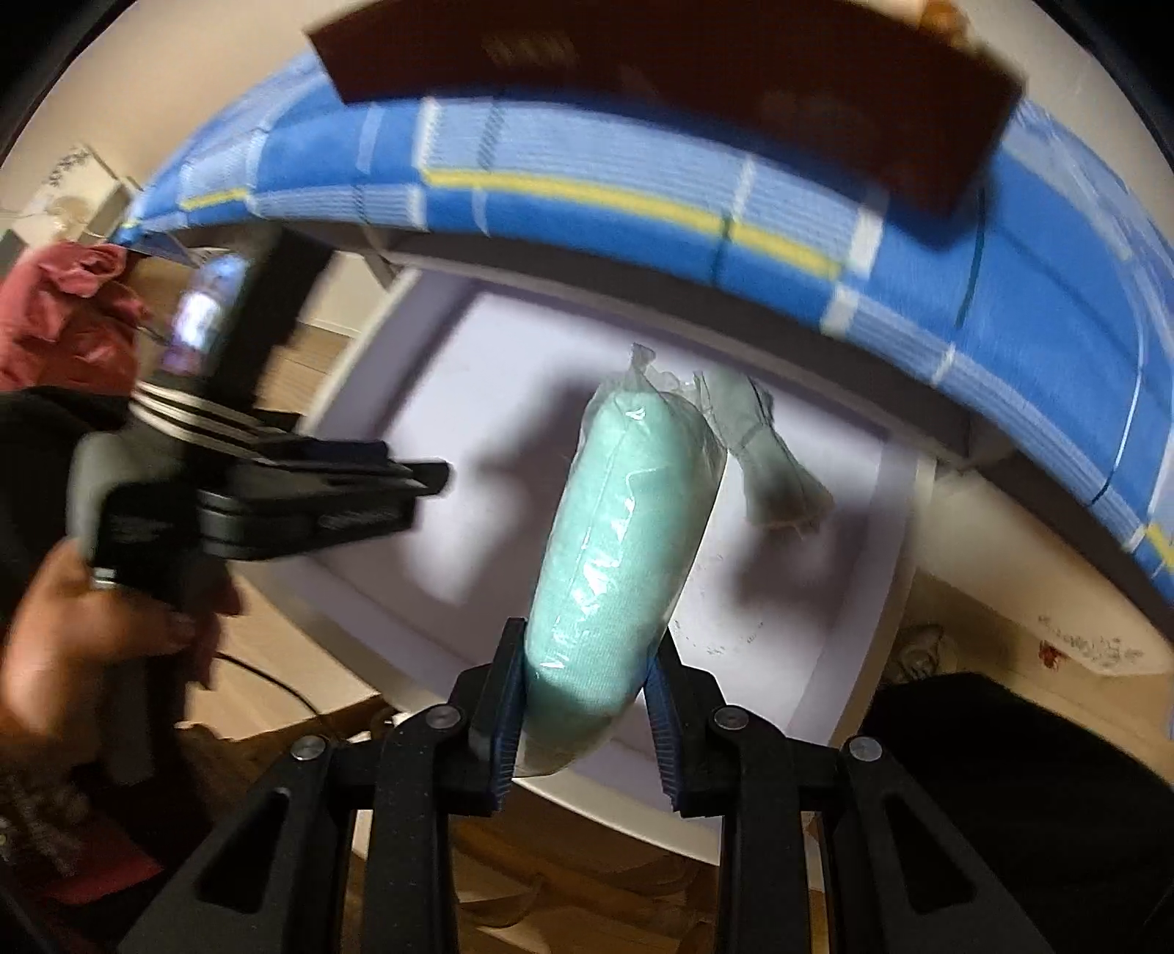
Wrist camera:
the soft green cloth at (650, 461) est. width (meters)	0.030
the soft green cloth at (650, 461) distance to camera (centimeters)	8.5
